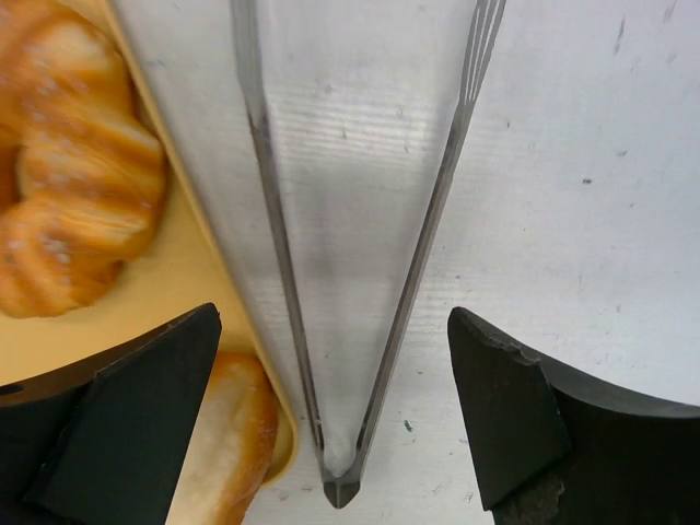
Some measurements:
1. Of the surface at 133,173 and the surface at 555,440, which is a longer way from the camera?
the surface at 133,173
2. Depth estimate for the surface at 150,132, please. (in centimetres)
roughly 19.6 cm
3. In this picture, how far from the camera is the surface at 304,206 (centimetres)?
roughly 22.1 cm
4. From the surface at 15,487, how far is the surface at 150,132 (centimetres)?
roughly 16.8 cm
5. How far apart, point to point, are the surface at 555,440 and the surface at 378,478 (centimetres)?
roughly 21.1 cm
